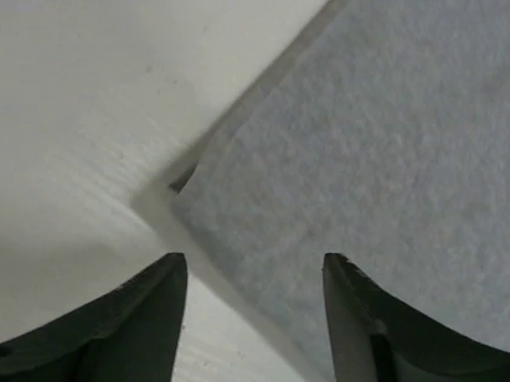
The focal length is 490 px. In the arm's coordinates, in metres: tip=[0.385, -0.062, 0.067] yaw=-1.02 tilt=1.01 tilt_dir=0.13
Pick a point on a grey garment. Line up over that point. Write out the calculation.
Grey garment: at (441, 140)
Spot straight below the gripper: (183, 252)
Gap right in the picture ≈ 0.153 m
Gap up in the picture ≈ 0.055 m
Picture right, in the arm's axes = (cos(yaw), sin(yaw)) = (cos(-1.02), sin(-1.02)) = (0.523, -0.852)
Picture up, in the arm's axes = (-sin(yaw), cos(yaw)) = (0.852, 0.523)
Move = gap right × picture right + gap up × picture up = 0.153 × (0.523, -0.852) + 0.055 × (0.852, 0.523) = (0.127, -0.102) m
New position = tip + move = (0.385, -0.062) + (0.127, -0.102) = (0.512, -0.164) m
Length of the move = √(0.127² + (-0.102)²) = 0.163 m
Already lined up (within 0.02 m)? 0.163 ≥ 0.02, so no
